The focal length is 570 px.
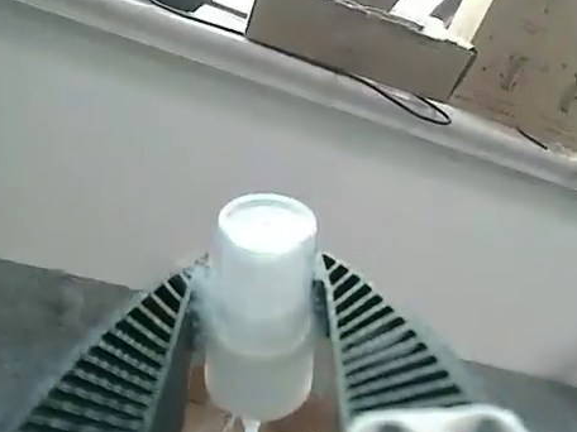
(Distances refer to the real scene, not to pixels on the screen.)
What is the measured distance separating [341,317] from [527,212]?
0.56 meters

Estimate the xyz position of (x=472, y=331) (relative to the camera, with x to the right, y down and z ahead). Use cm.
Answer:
(20.6, 12.9, 66.7)

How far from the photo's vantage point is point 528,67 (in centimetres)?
55.0

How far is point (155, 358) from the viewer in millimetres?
101

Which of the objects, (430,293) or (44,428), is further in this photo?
(430,293)

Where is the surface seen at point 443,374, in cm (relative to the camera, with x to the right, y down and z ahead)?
(2.4, 2.5, 9.4)

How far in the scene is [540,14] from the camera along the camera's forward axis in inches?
20.86

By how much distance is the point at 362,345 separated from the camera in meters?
0.10

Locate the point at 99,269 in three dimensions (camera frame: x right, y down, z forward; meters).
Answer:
(-0.181, 0.051, 0.539)

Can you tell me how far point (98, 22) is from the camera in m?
0.44

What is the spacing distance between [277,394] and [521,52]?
0.51 meters

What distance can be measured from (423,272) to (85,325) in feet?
1.13

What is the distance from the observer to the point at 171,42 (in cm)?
45.3

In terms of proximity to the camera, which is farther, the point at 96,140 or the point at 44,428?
the point at 96,140

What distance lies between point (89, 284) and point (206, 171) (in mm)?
156

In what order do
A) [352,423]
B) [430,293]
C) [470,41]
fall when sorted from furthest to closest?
1. [430,293]
2. [470,41]
3. [352,423]

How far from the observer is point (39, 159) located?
48.4 centimetres

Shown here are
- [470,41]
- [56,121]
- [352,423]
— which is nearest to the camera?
[352,423]

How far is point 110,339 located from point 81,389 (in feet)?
0.05

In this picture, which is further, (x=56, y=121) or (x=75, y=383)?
(x=56, y=121)

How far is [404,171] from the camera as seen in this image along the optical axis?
56.3cm

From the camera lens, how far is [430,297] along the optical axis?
0.63m

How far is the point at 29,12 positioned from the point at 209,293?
0.40m
